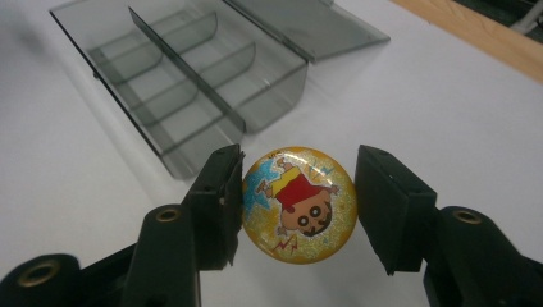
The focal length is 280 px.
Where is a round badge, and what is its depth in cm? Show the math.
Position in the image: (299, 188)
Edges: (300, 147), (300, 262)
Span in the image = 262 − 147 = 115 px
True span ≈ 3.7 cm
Depth = focal length × true span / span in the image = 280 × 3.7 / 115 = 9.0 cm
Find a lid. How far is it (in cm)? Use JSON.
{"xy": [315, 28], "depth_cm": 29.3}
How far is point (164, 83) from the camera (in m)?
0.247
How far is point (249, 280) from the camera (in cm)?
16.8
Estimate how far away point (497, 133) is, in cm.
22.7
